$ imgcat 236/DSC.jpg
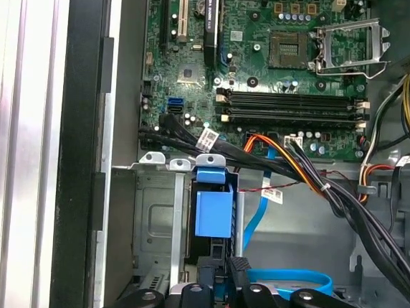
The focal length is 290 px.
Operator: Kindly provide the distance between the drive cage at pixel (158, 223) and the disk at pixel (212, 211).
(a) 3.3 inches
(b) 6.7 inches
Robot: (b)
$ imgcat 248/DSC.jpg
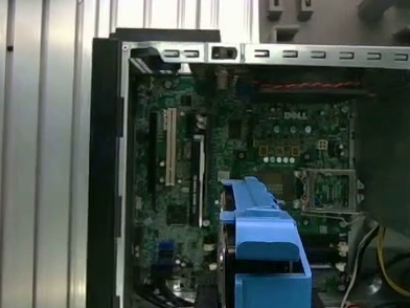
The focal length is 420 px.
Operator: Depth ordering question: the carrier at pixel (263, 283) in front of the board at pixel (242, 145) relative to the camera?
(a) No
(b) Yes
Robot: (b)
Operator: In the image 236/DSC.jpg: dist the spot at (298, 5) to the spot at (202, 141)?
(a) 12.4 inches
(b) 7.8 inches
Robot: (b)
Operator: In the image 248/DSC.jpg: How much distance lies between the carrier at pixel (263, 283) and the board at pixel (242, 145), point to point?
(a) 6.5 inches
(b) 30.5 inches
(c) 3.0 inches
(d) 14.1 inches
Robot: (d)
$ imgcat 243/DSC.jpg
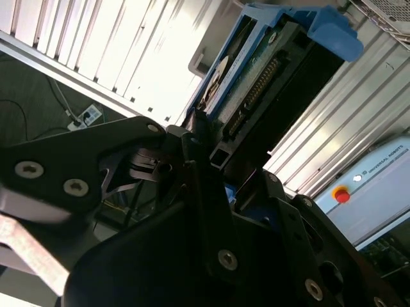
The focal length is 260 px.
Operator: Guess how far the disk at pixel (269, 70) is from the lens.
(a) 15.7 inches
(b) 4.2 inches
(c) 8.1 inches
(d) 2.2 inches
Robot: (b)
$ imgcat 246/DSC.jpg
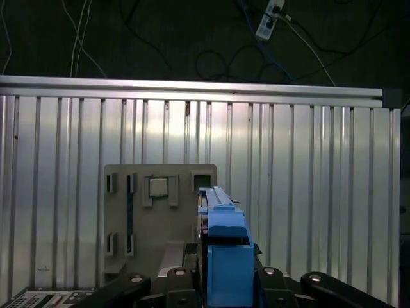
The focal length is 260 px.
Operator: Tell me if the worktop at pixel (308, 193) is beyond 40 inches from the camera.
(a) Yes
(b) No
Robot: (b)
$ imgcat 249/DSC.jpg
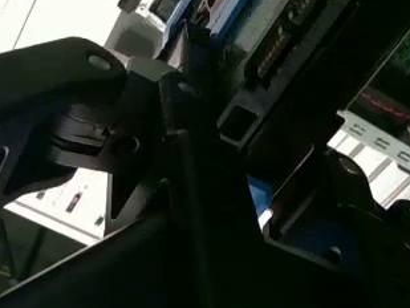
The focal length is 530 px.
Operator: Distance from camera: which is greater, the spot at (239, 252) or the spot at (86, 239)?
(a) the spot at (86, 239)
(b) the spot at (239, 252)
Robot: (a)
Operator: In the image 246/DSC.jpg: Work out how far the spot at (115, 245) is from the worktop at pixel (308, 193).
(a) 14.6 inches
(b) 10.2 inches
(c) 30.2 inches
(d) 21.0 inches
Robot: (a)
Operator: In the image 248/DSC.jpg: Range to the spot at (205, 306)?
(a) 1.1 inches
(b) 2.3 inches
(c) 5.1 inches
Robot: (c)
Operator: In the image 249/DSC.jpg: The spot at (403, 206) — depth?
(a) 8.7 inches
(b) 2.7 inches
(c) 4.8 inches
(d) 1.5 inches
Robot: (c)
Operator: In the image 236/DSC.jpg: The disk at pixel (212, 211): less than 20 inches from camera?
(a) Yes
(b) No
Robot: (a)
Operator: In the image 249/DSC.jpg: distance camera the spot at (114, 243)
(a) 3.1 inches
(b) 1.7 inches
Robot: (a)
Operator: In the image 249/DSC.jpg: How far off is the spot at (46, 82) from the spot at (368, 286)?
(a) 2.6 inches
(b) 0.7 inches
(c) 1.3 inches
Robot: (a)
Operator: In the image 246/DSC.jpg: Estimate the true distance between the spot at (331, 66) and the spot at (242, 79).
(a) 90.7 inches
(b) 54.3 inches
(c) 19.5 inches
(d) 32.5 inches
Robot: (c)
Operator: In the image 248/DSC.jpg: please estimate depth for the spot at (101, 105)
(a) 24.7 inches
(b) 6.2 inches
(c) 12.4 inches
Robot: (c)
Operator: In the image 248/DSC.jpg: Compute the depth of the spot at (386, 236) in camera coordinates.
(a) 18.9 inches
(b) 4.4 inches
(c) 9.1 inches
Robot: (a)
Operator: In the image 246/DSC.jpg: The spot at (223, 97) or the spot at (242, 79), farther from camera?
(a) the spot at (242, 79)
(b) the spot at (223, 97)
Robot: (a)
